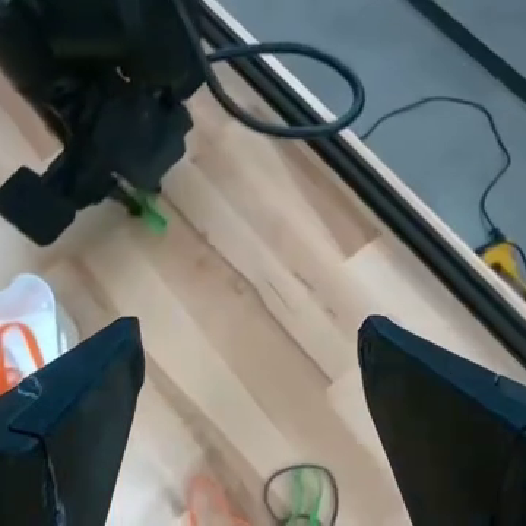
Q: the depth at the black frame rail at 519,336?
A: 37.3 cm
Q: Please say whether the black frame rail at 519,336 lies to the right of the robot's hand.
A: Yep
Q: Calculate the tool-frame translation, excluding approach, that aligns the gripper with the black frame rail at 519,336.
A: Right 23.1 cm and down 13.1 cm
